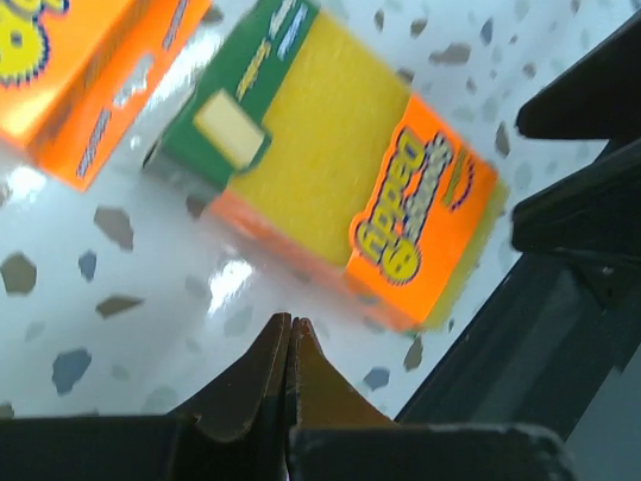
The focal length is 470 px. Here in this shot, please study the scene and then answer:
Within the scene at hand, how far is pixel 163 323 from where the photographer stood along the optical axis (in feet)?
0.647

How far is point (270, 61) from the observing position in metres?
0.146

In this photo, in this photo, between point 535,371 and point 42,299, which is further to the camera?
point 535,371

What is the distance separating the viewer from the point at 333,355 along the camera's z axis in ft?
0.762

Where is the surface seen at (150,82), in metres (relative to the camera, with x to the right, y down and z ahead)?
(-0.072, -0.067, 0.195)

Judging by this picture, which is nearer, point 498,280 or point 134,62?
point 134,62

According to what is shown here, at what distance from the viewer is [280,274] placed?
8.67 inches

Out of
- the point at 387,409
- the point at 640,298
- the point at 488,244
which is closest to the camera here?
the point at 387,409

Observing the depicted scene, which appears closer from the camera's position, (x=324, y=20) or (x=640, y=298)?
(x=324, y=20)

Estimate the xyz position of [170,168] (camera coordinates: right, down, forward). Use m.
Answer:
(-0.048, -0.023, 0.149)

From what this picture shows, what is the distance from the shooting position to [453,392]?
262mm

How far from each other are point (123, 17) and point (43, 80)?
0.034 metres

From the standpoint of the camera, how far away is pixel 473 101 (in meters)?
0.273

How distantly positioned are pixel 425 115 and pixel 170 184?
0.109 meters

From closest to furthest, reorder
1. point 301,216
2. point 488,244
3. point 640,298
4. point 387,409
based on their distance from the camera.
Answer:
point 301,216
point 387,409
point 488,244
point 640,298

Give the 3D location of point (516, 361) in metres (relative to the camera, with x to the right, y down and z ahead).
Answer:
(0.120, 0.074, 0.282)

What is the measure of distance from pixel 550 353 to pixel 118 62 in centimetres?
29.0

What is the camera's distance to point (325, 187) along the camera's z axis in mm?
156

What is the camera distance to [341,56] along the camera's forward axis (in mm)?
158

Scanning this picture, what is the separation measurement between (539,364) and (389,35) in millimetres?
216

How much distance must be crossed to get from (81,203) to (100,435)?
17.4 centimetres

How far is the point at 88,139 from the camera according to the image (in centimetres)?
18.4

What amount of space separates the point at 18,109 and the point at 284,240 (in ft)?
0.298
